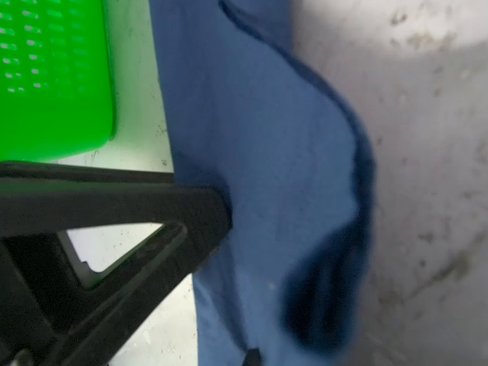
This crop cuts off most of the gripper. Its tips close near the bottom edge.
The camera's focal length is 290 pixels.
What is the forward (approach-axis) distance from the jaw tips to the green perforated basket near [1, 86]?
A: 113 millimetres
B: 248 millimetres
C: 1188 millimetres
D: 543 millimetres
A
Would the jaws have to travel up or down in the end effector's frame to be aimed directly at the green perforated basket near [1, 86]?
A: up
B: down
A
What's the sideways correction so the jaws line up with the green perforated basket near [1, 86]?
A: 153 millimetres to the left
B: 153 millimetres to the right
A
